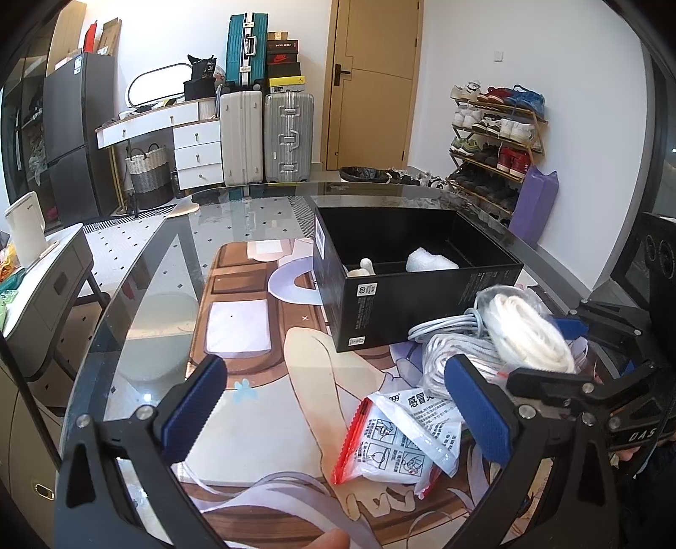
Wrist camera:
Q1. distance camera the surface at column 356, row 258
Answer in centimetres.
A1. It's roughly 28.9 cm from the lens.

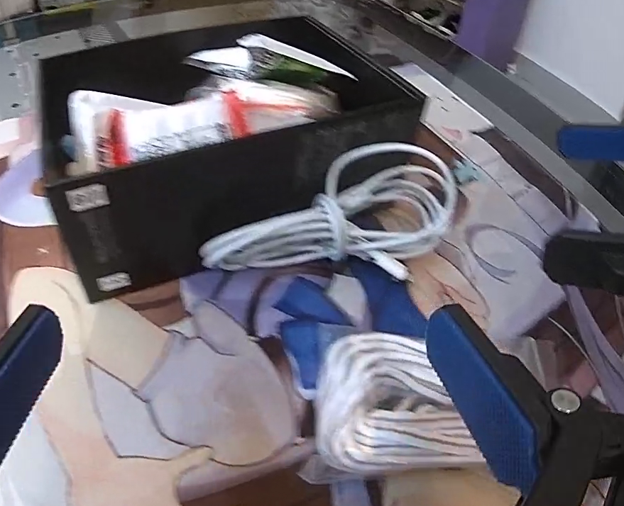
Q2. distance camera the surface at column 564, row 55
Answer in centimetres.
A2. It's roughly 128.9 cm from the lens.

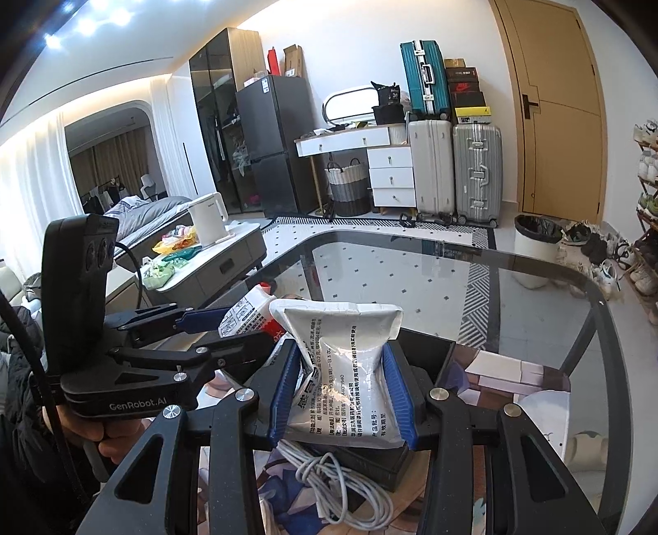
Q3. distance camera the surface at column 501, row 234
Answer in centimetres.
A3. It's roughly 145.0 cm from the lens.

